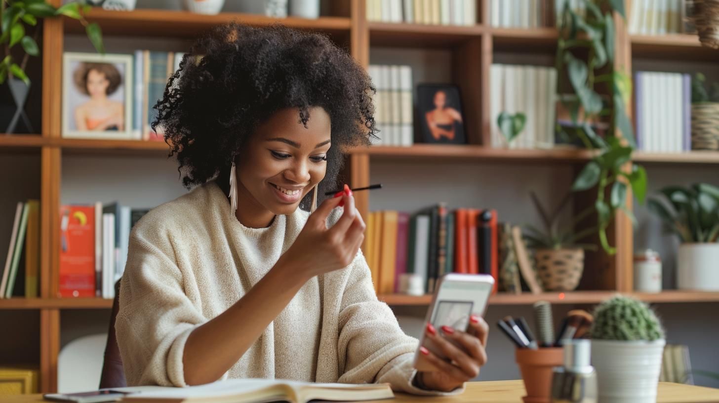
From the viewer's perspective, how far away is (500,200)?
3.08 m

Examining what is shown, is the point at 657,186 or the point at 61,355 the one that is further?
the point at 657,186

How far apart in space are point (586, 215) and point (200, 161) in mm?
1758

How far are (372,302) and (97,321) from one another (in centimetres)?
153

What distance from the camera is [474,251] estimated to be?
279 centimetres

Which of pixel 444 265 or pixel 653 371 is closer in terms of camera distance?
pixel 653 371

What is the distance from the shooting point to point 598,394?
3.42ft

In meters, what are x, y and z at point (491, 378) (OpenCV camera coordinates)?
(0.49, 0.66, 3.04)

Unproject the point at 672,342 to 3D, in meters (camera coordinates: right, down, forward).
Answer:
(1.22, 0.55, 3.19)

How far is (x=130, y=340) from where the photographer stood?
1.32m

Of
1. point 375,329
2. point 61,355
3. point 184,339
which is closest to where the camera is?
point 184,339

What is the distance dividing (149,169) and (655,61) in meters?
1.96

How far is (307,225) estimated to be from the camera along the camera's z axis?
1232 mm

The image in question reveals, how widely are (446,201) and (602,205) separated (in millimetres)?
559

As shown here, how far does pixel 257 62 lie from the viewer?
1.53m

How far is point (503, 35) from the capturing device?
2801mm

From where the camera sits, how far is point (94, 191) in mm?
2803

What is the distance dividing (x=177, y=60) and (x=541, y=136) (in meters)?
1.26

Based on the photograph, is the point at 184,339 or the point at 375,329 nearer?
the point at 184,339

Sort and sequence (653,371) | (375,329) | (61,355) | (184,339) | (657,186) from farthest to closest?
(657,186) > (61,355) > (375,329) > (184,339) > (653,371)

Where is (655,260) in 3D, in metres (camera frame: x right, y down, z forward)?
(1.04, 0.21, 2.89)

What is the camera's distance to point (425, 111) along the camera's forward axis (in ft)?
9.43

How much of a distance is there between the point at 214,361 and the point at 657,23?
233 centimetres
